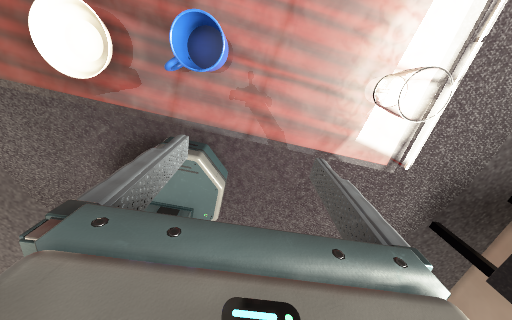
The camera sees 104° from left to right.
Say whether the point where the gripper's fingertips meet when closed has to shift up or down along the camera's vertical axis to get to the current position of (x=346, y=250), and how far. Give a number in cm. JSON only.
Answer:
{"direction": "down", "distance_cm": 3.6}

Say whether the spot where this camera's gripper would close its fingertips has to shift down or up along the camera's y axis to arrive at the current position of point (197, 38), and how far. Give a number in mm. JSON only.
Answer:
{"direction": "up", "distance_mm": 237}

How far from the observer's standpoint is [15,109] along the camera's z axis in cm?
119.2

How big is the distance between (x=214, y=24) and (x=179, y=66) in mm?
103

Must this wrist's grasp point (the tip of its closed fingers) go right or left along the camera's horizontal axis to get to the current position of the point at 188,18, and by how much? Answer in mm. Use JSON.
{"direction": "left", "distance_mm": 108}

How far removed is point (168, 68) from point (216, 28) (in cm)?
12.2

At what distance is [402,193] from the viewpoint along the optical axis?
1.483 meters

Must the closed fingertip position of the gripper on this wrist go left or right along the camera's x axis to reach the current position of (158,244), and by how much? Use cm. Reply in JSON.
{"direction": "left", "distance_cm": 2.6}

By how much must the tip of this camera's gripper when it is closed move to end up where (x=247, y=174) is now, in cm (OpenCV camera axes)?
(-5.4, 10.3, 118.5)

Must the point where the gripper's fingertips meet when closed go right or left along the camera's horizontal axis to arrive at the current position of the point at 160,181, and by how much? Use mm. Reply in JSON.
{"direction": "left", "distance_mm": 63}

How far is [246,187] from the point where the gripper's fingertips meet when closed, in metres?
1.241

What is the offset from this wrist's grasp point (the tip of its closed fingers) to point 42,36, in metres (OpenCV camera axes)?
(-0.390, -0.226, 0.164)

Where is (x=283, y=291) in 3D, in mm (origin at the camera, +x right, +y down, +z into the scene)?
(8, 36, 55)

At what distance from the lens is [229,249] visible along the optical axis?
66mm

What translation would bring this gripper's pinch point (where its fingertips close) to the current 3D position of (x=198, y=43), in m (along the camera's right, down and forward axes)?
(-0.110, -0.229, 0.192)

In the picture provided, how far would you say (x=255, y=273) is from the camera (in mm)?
61

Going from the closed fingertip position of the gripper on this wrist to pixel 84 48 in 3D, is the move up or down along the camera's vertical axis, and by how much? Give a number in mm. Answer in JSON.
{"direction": "up", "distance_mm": 218}

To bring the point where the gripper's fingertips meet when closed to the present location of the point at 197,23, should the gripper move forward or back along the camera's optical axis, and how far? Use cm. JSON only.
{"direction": "forward", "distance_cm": 16.4}

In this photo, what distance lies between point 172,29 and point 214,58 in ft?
0.332

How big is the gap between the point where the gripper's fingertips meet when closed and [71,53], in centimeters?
46.0
